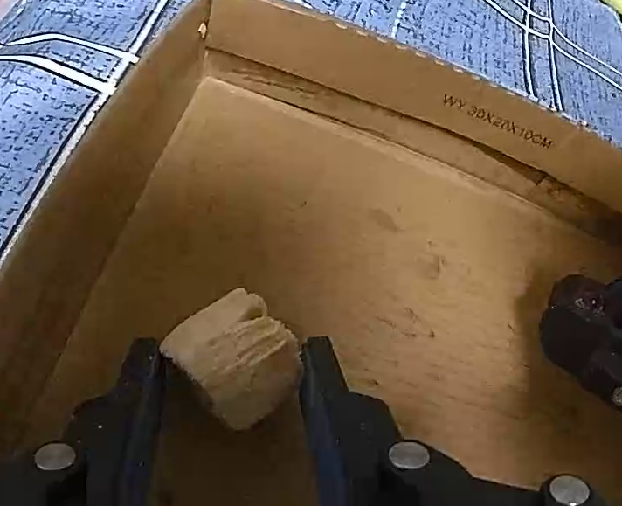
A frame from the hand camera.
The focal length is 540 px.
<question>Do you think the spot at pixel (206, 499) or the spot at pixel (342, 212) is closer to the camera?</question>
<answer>The spot at pixel (206, 499) is in front.</answer>
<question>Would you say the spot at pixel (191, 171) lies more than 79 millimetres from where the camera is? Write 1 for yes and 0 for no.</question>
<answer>1</answer>
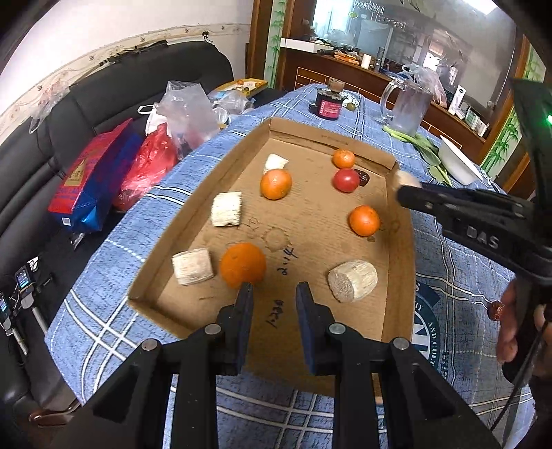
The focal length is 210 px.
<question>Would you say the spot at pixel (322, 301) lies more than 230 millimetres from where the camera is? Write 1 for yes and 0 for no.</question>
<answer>0</answer>
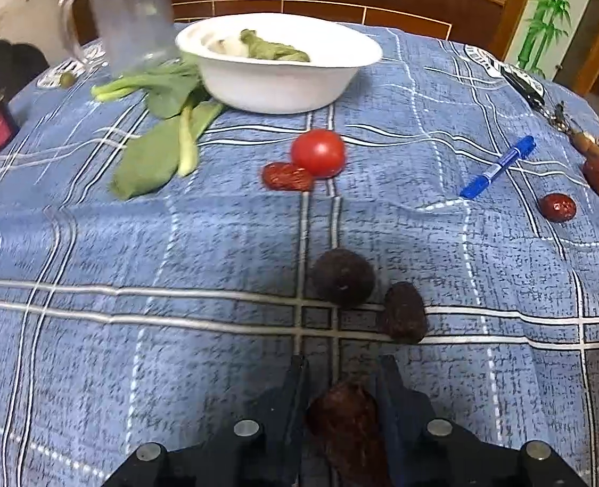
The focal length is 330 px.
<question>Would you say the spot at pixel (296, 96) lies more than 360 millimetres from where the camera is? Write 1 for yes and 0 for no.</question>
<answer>0</answer>
